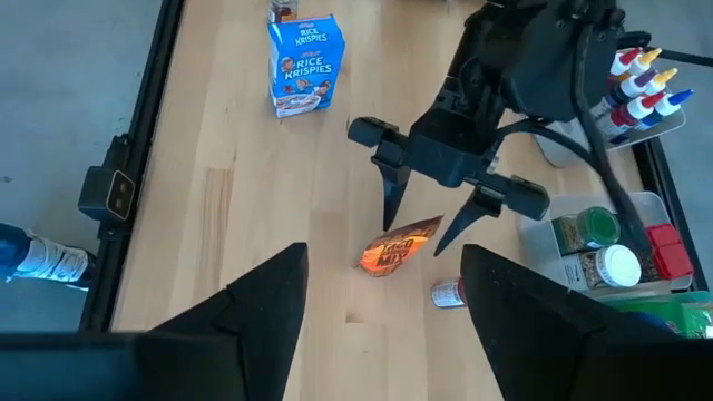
The distance separating the blue cereal box at (308, 40) from the fingertips is 31.8 cm.
